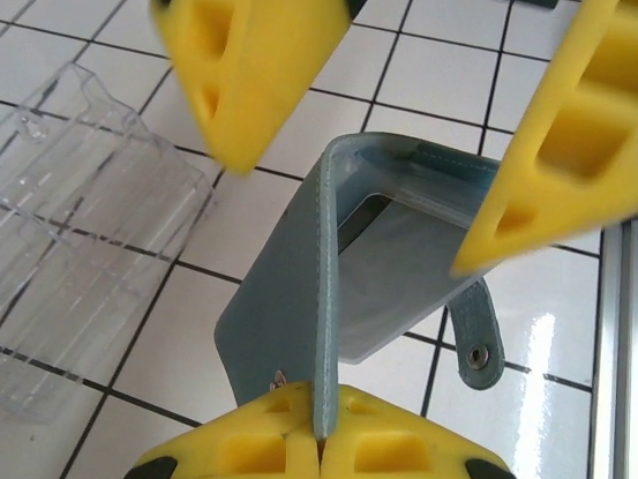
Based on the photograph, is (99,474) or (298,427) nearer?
(298,427)

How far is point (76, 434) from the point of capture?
28.5 cm

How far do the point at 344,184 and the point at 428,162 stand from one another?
0.073ft

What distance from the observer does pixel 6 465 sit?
0.909 feet

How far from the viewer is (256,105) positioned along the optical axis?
0.336ft

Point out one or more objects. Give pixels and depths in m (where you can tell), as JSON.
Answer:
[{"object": "white-tiled table", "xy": [440, 79], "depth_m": 0.427}, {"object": "clear plastic tray", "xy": [59, 263]}, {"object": "pale grey panel", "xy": [388, 281], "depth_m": 0.150}, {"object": "card holder", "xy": [284, 309], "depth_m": 0.115}]

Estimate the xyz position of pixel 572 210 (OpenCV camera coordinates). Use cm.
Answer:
(4.1, -0.5, 7.4)

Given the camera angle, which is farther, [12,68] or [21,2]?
[21,2]

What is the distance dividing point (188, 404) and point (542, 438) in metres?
0.223

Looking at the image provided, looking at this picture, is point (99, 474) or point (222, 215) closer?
point (99, 474)

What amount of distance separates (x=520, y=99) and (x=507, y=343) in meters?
0.229

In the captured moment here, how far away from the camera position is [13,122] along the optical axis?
16.27 inches

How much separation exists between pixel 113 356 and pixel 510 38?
454mm

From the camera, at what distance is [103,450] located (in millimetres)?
281

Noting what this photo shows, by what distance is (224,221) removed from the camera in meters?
0.359

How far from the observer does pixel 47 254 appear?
0.347m

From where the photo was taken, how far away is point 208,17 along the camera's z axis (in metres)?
0.094

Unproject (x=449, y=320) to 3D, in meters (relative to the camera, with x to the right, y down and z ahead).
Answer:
(0.090, 0.056, 0.317)
